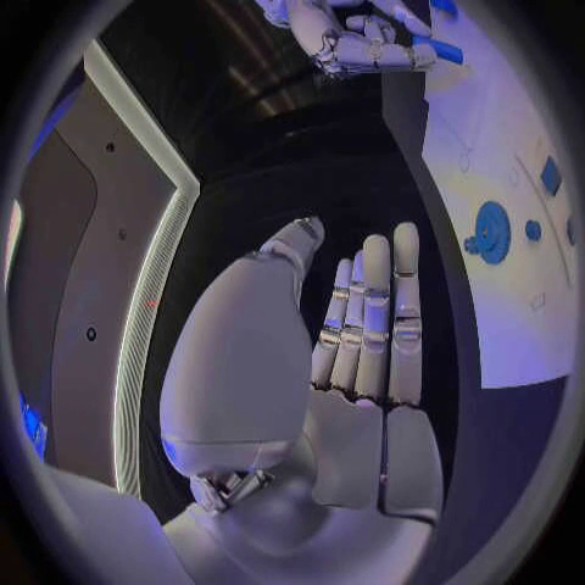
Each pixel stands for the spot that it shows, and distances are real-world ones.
Between the spot at [165, 340] and the spot at [273, 129], the distance is 172 centimetres.
The spot at [205, 201] lies at roughly 148 centimetres from the camera.
In the depth comparison of the spot at [165, 340] and the spot at [168, 261], the closer one is the spot at [165, 340].
Between the spot at [168, 261] and the spot at [235, 212], the distance is 81 centimetres.
The real-world distance between the spot at [152, 330] and the spot at [165, 345] is approximately 26 centimetres.
The camera depth at the spot at [165, 345] is 106 centimetres.
The z-distance from the camera to the spot at [273, 129] is 120 centimetres.
